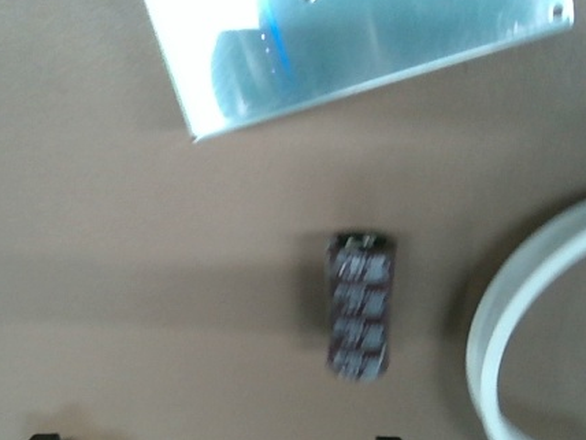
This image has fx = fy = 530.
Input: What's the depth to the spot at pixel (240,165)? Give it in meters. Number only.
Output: 0.234
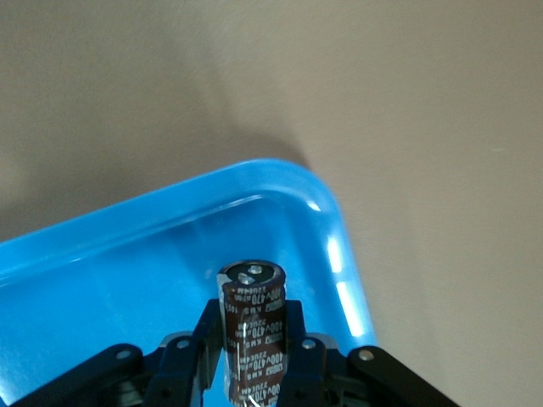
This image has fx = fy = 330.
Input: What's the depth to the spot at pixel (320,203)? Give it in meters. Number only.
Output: 0.144
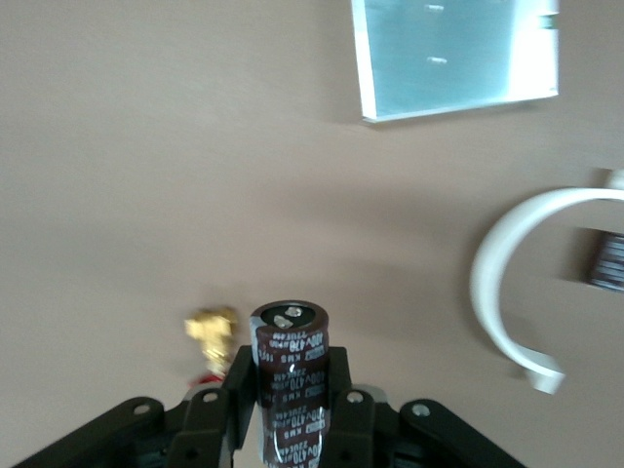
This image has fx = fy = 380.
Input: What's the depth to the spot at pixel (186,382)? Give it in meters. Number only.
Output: 0.362
